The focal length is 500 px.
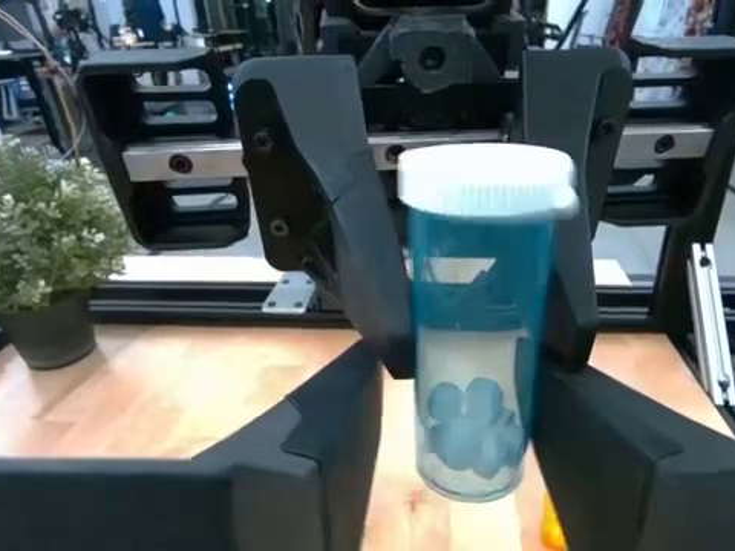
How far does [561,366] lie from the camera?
87 mm

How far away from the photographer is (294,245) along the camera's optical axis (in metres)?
0.144

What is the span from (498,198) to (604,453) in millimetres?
39

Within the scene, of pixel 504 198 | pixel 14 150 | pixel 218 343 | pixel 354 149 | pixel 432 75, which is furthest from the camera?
pixel 218 343

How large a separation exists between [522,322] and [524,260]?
11mm

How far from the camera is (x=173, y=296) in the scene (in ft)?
2.050

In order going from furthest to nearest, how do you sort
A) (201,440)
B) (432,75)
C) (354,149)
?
(201,440)
(432,75)
(354,149)

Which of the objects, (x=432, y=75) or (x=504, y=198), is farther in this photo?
(x=432, y=75)

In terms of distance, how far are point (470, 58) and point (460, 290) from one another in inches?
3.56

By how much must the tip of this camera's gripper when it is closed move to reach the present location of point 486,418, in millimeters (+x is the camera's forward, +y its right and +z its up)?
(-23, 3, -5)

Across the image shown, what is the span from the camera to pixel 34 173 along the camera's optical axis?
1.507 ft

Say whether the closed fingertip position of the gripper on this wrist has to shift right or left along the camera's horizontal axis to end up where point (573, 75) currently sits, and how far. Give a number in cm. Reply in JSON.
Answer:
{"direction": "right", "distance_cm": 3.2}

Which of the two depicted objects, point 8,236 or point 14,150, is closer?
point 8,236

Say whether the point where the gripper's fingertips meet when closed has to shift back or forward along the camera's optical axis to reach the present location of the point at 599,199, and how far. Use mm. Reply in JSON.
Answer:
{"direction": "forward", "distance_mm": 25}

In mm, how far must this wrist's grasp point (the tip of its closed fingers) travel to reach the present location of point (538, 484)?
301

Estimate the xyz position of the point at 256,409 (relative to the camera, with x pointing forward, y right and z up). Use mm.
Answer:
(453, -99, -121)

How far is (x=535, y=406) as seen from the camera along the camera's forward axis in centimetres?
9.2

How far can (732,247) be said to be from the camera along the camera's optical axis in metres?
2.417

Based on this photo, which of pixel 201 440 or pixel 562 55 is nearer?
pixel 562 55

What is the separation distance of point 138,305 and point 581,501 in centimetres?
61.0

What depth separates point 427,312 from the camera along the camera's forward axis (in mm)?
82

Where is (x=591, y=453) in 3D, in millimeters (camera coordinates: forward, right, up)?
(71, 34, -27)

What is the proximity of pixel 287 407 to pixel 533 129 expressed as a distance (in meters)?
0.083

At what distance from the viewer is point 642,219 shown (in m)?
0.161

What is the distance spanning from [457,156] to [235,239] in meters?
0.104

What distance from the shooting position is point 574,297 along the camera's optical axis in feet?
0.270

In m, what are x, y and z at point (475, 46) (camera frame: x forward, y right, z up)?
(0.138, 0.031, 0.065)
